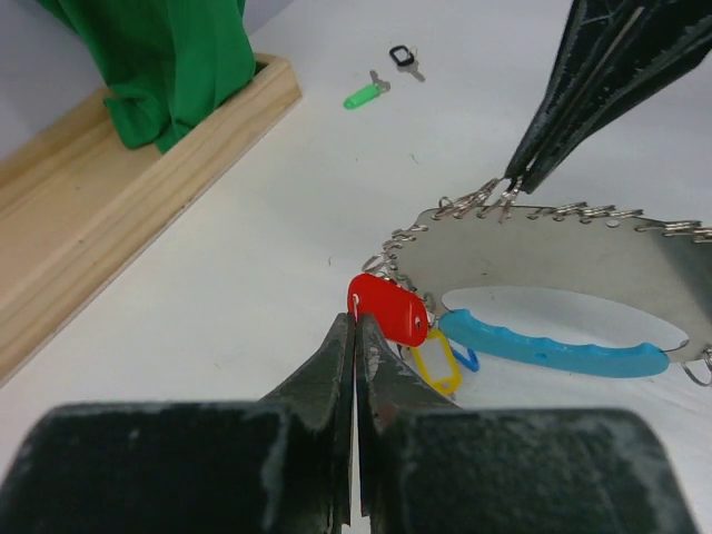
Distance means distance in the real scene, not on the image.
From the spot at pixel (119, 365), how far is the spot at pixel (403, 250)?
28.2 centimeters.

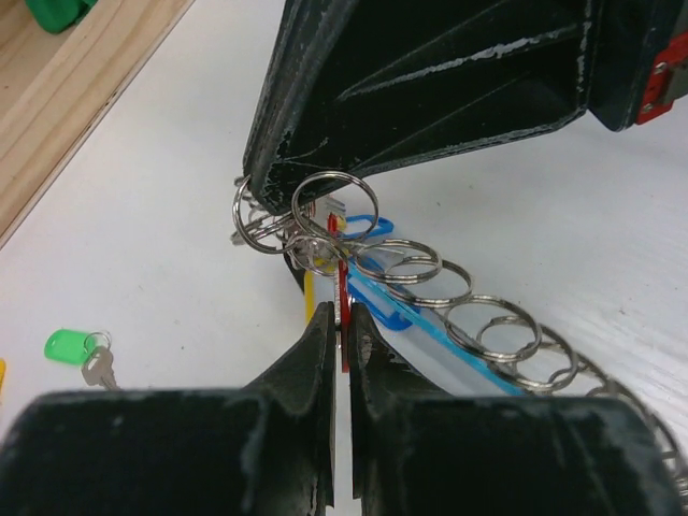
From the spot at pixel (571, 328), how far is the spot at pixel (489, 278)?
4.5 centimeters.

